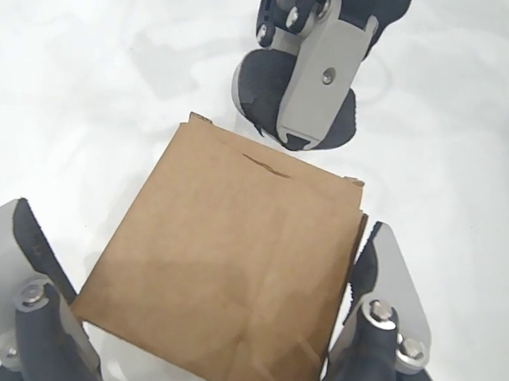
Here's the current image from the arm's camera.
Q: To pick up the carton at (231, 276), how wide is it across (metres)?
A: 0.080 metres
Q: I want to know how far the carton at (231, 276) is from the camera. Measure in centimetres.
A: 10.3 centimetres
